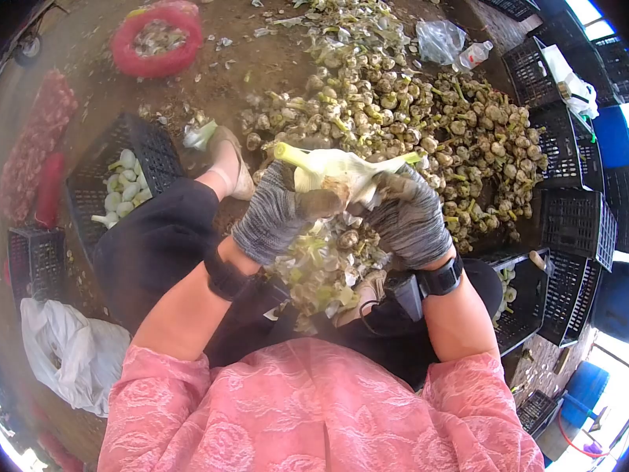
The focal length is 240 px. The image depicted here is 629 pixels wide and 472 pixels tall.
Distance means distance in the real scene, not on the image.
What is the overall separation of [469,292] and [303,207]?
218mm

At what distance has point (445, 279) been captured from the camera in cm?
23.3

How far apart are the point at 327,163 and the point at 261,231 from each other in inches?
3.41

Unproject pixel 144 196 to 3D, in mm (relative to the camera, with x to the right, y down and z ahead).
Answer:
(-435, -108, 505)

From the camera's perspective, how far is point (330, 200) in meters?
0.192

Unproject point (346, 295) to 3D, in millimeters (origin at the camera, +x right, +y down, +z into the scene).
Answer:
(76, 138, 553)

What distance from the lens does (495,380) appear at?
186 mm

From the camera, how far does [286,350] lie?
0.292 metres

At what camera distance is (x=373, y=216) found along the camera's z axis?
25.7 centimetres

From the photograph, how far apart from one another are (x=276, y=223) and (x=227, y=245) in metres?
0.059

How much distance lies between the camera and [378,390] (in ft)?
0.736

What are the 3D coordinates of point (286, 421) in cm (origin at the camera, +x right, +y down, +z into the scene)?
(-2.6, 16.8, 17.1)

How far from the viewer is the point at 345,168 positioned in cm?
21.1

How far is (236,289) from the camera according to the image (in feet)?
0.769

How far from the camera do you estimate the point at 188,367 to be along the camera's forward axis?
0.231 m

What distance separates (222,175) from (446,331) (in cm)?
50.0
